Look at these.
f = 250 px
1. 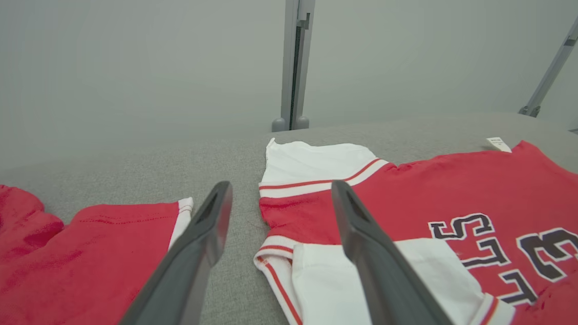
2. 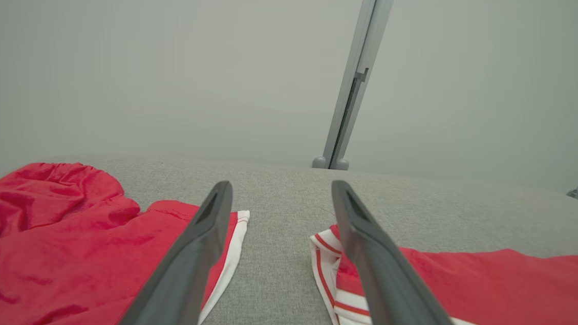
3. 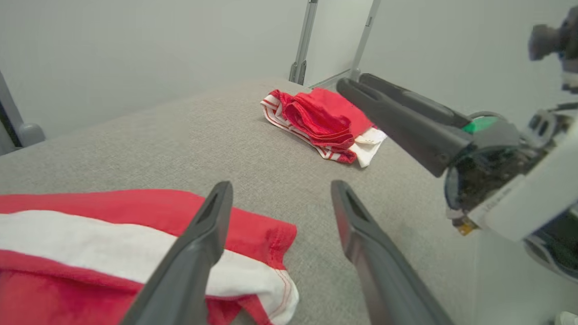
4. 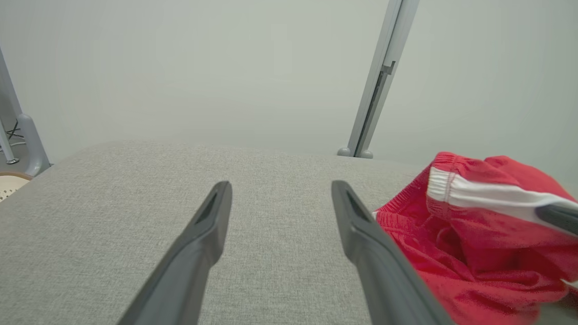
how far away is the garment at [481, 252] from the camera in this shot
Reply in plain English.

The garment at [481, 252] sits 178 mm from the camera.

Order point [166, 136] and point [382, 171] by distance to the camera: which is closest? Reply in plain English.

In this photo, of point [166, 136] and point [382, 171], the one closer to the camera is point [382, 171].

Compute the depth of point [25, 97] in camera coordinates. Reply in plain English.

The picture puts point [25, 97] at a depth of 665 mm.

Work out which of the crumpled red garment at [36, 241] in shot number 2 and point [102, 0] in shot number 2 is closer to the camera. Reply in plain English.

Comparing how far the crumpled red garment at [36, 241] in shot number 2 and point [102, 0] in shot number 2 are from the camera, the nearer is the crumpled red garment at [36, 241] in shot number 2.

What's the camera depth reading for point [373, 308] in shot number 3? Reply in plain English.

Point [373, 308] in shot number 3 appears at a camera distance of 66 mm.

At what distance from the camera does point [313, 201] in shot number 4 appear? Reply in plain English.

The distance from the camera to point [313, 201] in shot number 4 is 299 mm.

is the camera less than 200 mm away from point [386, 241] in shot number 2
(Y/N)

Y

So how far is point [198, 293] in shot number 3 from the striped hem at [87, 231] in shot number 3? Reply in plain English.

The vector from point [198, 293] in shot number 3 to the striped hem at [87, 231] in shot number 3 has a length of 103 mm.

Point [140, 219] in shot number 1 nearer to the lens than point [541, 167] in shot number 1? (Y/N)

Y

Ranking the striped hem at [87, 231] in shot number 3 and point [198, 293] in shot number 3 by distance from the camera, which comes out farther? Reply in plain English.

Between the striped hem at [87, 231] in shot number 3 and point [198, 293] in shot number 3, the one lying at greater depth is the striped hem at [87, 231] in shot number 3.

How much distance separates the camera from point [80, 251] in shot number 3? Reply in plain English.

The distance from the camera to point [80, 251] in shot number 3 is 122 mm.

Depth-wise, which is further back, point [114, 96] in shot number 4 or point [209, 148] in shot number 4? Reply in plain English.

Between point [114, 96] in shot number 4 and point [209, 148] in shot number 4, the more distant from the lens is point [114, 96] in shot number 4.

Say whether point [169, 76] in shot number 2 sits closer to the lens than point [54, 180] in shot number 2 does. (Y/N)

N

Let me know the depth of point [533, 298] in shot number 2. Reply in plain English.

Along the camera's viewing axis, point [533, 298] in shot number 2 is 191 mm out.

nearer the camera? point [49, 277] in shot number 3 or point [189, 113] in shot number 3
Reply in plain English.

Weighing point [49, 277] in shot number 3 against point [189, 113] in shot number 3 for camera distance, the nearer is point [49, 277] in shot number 3.

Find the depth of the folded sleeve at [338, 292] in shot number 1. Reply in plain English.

Measured from the camera, the folded sleeve at [338, 292] in shot number 1 is 164 mm away.

